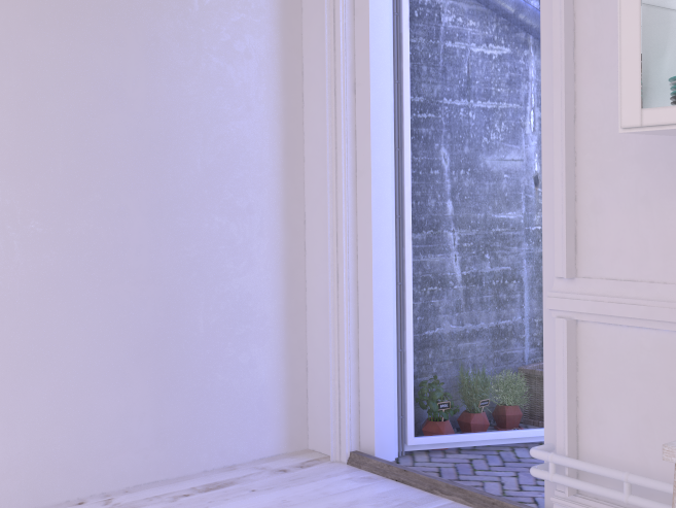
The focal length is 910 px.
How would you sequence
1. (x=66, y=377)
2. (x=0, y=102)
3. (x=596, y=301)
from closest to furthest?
(x=596, y=301) < (x=0, y=102) < (x=66, y=377)

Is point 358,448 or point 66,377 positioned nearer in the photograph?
point 66,377

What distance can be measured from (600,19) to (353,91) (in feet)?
3.88

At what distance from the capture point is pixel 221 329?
3688 millimetres

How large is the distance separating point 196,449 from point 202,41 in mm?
1621

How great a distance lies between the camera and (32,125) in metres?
3.14

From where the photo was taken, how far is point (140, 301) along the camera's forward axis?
136 inches

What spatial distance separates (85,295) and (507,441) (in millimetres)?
1914

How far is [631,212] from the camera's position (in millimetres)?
2744

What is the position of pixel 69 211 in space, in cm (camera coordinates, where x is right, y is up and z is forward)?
(-97, 15, 325)

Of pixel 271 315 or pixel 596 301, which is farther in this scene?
pixel 271 315

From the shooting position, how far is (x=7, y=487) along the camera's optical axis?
10.3ft

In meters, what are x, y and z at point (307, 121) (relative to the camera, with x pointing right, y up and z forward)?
(-0.13, 0.57, 3.90)

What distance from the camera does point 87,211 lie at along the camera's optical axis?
3.29 metres

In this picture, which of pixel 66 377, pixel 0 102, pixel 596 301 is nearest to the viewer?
pixel 596 301

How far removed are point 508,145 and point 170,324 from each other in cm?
161

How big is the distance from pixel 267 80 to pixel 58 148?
0.98 metres

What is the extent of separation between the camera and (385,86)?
3706 millimetres

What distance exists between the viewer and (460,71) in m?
3.85

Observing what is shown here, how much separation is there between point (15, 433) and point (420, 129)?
198 centimetres

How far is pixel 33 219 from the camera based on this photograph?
3.16 meters

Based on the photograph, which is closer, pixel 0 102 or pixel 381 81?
pixel 0 102

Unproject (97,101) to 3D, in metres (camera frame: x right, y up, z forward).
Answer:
(-0.89, 0.56, 3.30)
